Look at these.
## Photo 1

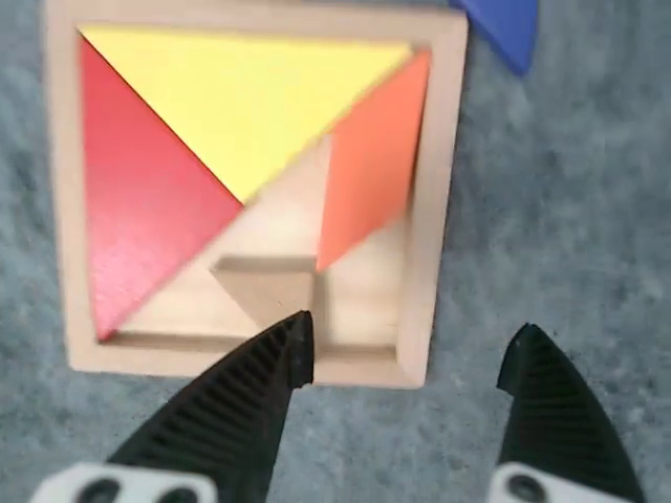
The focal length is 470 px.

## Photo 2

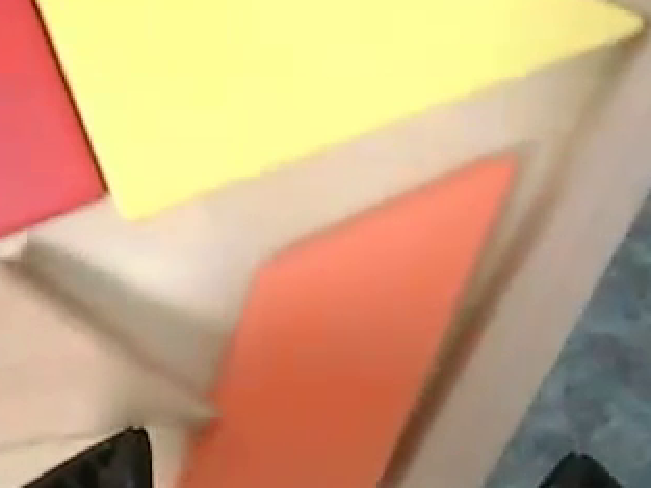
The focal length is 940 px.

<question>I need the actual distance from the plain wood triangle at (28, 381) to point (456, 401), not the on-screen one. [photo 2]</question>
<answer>approx. 0.061 metres</answer>
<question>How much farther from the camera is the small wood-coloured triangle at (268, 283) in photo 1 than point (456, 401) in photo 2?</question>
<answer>0.027 metres</answer>
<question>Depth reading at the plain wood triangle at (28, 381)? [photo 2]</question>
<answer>approx. 0.127 metres</answer>
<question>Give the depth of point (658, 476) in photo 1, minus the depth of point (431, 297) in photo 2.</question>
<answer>0.043 metres</answer>
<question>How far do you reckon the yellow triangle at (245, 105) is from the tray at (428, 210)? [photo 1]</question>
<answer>approx. 0.065 metres</answer>
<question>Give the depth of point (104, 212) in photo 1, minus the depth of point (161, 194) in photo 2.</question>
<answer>0.030 metres</answer>
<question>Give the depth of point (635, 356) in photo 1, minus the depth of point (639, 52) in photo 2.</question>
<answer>0.039 metres</answer>
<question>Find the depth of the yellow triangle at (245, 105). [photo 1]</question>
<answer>approx. 0.145 metres</answer>
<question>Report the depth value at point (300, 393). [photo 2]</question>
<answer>approx. 0.135 metres</answer>
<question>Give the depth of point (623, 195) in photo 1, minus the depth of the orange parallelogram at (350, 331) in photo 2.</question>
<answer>0.022 metres</answer>
